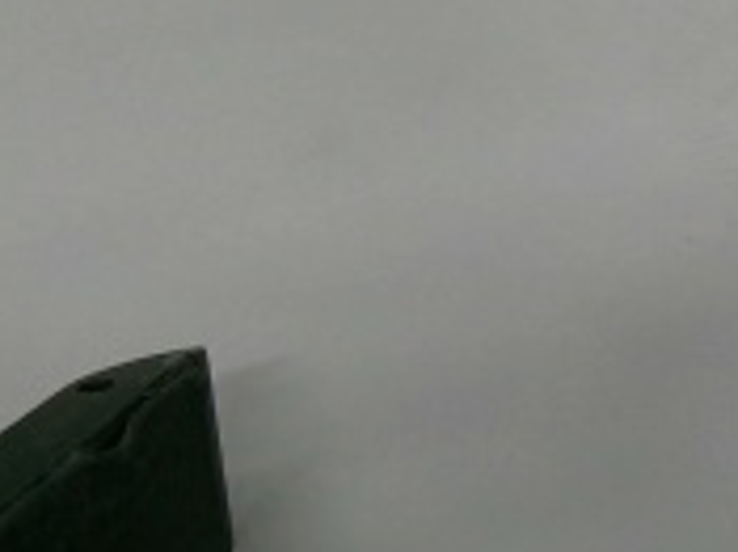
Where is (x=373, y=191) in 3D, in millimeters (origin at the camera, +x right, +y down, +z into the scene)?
(1, -11, 129)

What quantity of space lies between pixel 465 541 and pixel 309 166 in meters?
0.06

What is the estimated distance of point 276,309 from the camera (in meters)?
0.12

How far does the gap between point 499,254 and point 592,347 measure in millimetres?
18

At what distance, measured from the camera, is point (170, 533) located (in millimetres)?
82

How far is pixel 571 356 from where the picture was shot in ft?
0.36

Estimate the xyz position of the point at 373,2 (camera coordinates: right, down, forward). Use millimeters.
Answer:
(1, -42, 147)

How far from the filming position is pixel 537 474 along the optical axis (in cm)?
10.4

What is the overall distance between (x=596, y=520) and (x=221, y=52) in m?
0.09

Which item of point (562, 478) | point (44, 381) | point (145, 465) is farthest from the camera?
point (44, 381)

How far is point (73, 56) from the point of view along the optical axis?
0.15 metres

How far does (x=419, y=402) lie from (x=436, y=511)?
0.01m

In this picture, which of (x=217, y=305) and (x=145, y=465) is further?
(x=217, y=305)

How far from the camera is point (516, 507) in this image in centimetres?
10.3

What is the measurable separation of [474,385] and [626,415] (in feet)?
0.06

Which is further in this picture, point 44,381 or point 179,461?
point 44,381

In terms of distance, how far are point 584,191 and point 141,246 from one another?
0.196 feet

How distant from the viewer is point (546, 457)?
0.345ft

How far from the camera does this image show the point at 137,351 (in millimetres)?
124

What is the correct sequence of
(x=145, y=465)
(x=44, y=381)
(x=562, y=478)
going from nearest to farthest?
(x=145, y=465), (x=562, y=478), (x=44, y=381)

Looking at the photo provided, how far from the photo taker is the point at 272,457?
0.11 metres

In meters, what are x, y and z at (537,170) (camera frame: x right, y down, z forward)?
(0.023, -0.015, 0.126)
